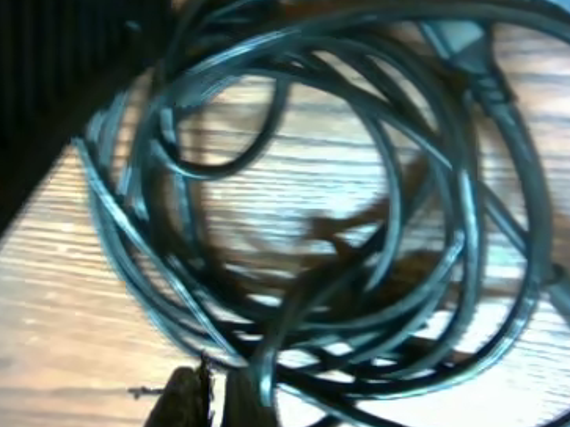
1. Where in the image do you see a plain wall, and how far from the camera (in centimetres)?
I don't see any plain wall in this image.
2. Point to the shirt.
I can't tell, because I don't see any shirt.
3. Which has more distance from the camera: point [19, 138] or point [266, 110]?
Point [266, 110].
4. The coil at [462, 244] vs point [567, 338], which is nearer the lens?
The coil at [462, 244].
